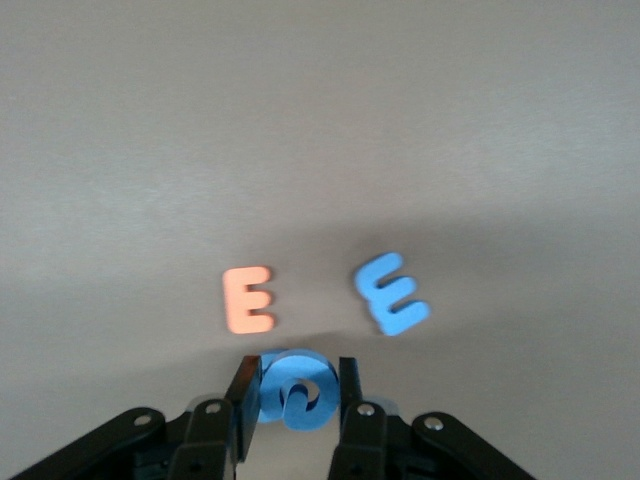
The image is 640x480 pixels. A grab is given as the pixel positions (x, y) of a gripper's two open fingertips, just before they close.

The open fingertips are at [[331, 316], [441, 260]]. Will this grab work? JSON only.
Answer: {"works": true}

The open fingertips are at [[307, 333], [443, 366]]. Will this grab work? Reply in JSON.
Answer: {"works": false, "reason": "misses"}

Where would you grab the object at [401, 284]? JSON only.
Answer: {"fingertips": [[348, 314], [429, 269]]}

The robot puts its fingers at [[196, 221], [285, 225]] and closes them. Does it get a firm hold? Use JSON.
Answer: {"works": false, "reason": "misses"}

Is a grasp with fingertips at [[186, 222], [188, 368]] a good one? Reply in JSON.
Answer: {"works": false, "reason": "misses"}

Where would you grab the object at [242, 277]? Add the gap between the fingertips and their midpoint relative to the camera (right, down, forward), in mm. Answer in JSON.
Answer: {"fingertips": [[206, 299], [293, 295]], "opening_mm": 43, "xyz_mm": [-36, 26, 192]}

